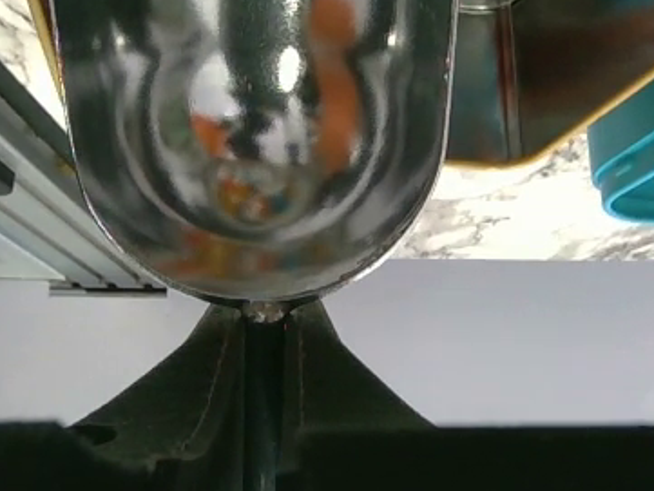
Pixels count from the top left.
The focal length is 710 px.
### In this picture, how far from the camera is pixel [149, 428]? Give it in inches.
approximately 3.0 in

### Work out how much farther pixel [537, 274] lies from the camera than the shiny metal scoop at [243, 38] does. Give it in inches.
approximately 16.6 in

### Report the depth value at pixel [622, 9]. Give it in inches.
approximately 6.2 in

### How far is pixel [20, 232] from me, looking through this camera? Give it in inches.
approximately 16.9 in

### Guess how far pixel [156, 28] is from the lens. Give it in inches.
approximately 4.2 in

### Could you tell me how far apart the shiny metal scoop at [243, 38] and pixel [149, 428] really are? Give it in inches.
approximately 2.5 in

